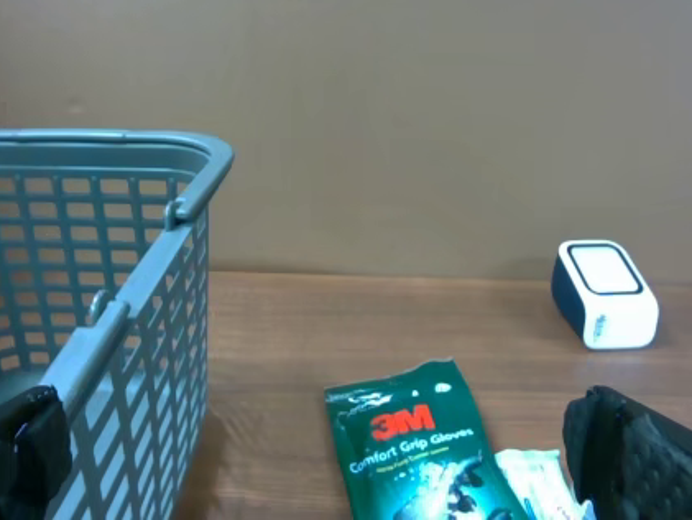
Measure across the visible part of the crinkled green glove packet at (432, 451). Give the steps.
Real size ≈ 12.6 cm
Endpoints: (344, 475), (485, 438)
Size in the image = √((485 - 344)² + (475 - 438)²) = 146 px
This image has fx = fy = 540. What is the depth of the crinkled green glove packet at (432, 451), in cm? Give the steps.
Distance from the camera = focal length · real size / size in the image = 540 · 12.6 / 146 = 46.6 cm
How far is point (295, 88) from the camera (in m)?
0.68
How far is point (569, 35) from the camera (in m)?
0.63
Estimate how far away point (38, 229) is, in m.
0.51
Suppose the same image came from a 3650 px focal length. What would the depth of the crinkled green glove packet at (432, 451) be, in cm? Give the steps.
Distance from the camera = focal length · real size / size in the image = 3650 · 12.6 / 146 = 315.0 cm
